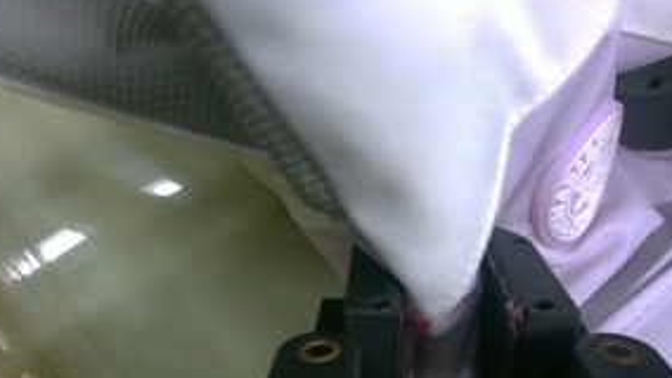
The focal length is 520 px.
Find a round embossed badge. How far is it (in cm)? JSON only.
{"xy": [569, 192], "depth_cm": 10.3}
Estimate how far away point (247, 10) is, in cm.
6.8
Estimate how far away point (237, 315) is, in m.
0.154
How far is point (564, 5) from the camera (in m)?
0.086
